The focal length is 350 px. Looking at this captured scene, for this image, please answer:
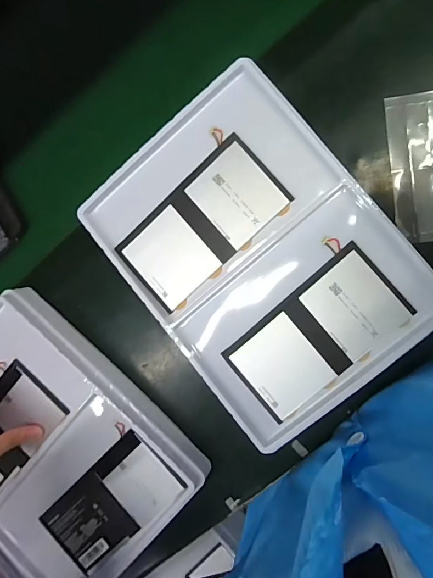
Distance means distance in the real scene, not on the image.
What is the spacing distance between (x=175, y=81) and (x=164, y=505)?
0.484 m

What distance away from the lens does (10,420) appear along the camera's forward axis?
479mm

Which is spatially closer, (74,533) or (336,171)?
(336,171)

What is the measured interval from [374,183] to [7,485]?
56.4cm

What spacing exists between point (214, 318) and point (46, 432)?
0.843 ft

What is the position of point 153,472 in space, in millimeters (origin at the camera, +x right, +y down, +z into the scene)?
(-65, 207, 432)

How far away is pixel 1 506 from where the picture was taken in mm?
493

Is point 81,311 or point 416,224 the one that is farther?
point 81,311

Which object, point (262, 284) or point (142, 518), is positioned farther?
point (142, 518)

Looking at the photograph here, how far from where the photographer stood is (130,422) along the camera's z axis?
43.1cm

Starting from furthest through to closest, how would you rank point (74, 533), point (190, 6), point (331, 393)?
point (74, 533), point (190, 6), point (331, 393)

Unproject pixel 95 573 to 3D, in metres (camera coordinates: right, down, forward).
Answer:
(-0.133, 0.329, 0.462)

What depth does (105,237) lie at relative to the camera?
1.270ft

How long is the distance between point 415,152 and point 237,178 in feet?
0.638

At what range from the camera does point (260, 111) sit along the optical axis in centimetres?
32.6

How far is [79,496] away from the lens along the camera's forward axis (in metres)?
0.461

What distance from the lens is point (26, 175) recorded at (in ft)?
1.577

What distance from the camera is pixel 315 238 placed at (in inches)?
12.86

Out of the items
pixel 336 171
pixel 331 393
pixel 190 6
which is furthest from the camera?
pixel 190 6

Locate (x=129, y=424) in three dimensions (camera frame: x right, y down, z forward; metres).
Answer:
(-0.092, 0.152, 0.432)

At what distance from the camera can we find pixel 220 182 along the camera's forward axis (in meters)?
0.346

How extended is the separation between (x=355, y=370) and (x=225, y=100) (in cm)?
29.7

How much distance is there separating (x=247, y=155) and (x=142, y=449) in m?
0.346
